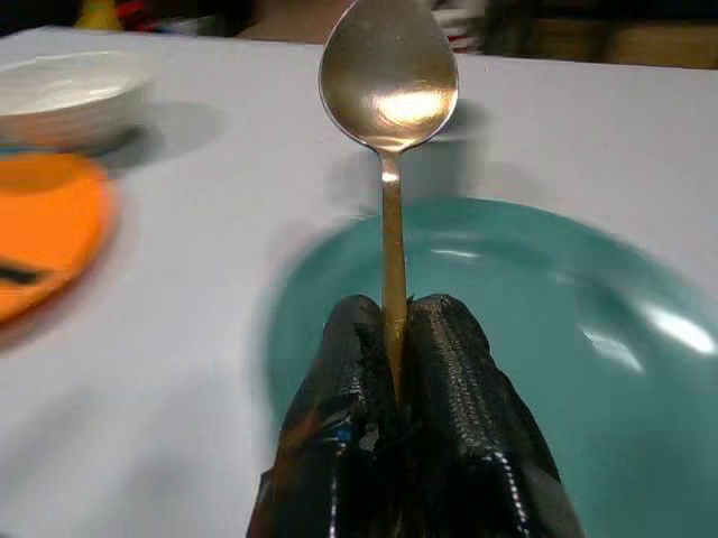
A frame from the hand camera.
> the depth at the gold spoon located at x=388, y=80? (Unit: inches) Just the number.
5.4
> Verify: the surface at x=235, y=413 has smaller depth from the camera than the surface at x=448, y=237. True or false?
True
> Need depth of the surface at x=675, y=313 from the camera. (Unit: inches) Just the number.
9.2
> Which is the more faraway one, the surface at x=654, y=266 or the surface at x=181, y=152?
surface at x=181, y=152
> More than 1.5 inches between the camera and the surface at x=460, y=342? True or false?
True
